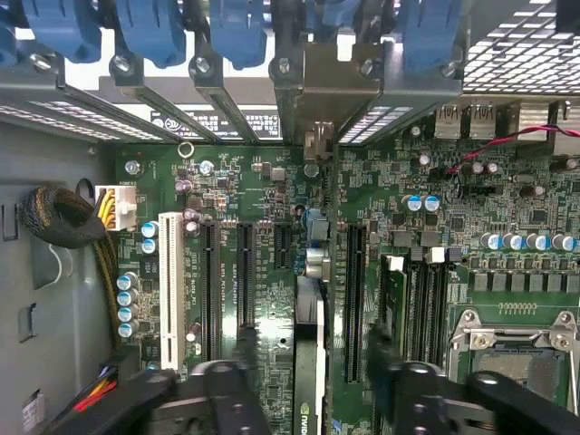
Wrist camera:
how far away is the gpu at pixel (310, 358) from the camera in this shot
Answer in millimetres.
Answer: 131
The point at (449, 159): more than 90 mm from the lens or not?
Answer: Yes.
Camera-to-point at (277, 178) range, in millimetres?
Answer: 197
How far away does the motherboard at pixel (507, 199) sit from the point where this was shot, in millimetres?
Answer: 199
